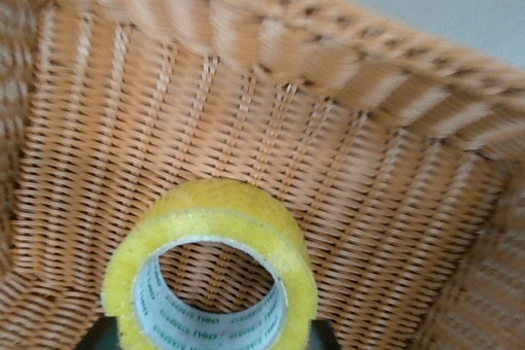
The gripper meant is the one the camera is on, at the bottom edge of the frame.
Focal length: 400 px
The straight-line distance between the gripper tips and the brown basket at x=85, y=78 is 160 mm.
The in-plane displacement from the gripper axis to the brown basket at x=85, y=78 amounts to 76 mm to the left and 123 mm up.
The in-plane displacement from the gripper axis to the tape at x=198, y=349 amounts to 13 mm to the left and 28 mm down.
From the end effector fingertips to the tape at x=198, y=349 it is 63 mm.
